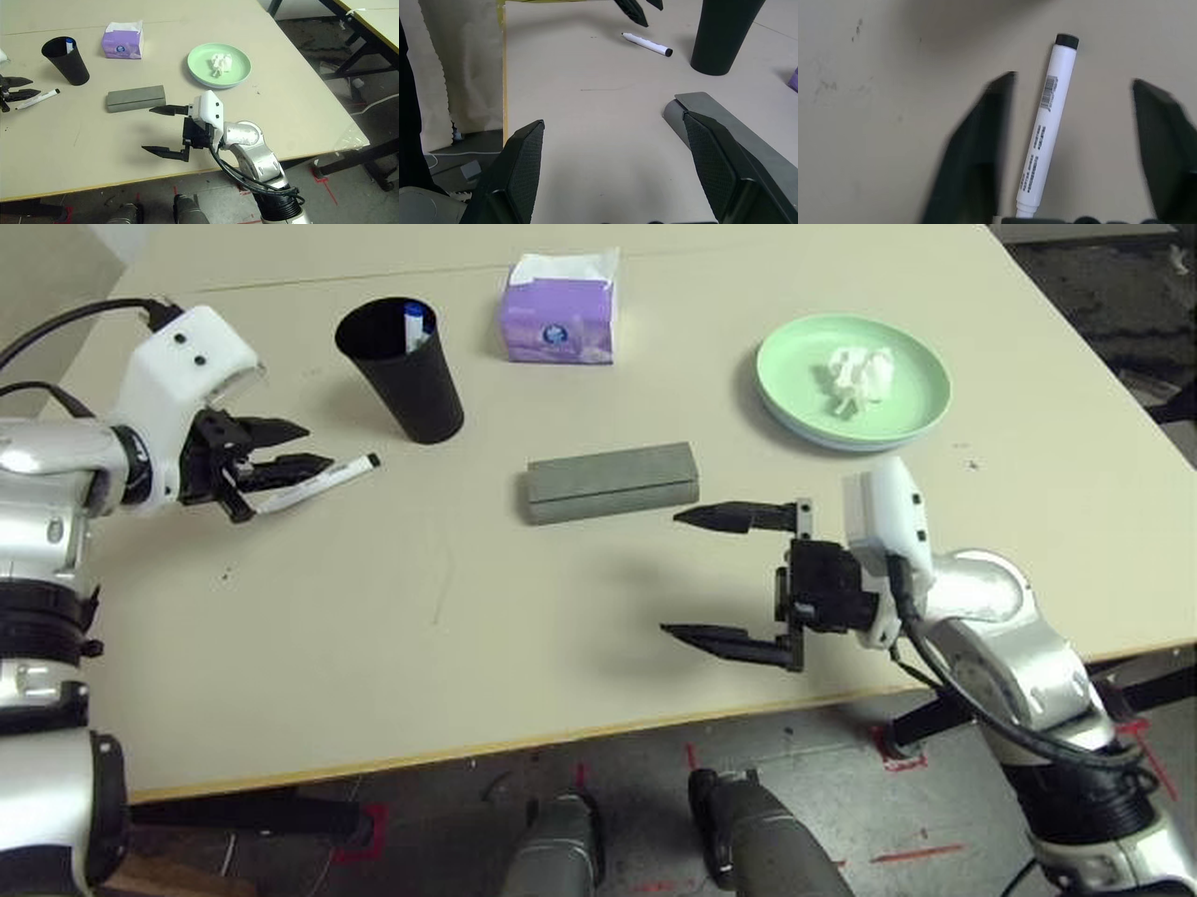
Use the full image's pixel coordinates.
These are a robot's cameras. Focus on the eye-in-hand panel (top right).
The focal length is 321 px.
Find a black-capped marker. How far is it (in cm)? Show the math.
Position in the image: (1046, 134)
Edges: (1034, 123), (1058, 129)
Span in pixels = sqrt((1058 - 1034)**2 + (129 - 123)**2) = 25 px
Physical span ~ 1.4 cm
Distance from the camera = focal length * physical span / span in pixels = 321 * 1.4 / 25 = 18.0 cm
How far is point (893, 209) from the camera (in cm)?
20.6
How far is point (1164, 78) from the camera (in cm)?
17.5
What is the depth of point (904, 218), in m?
0.202
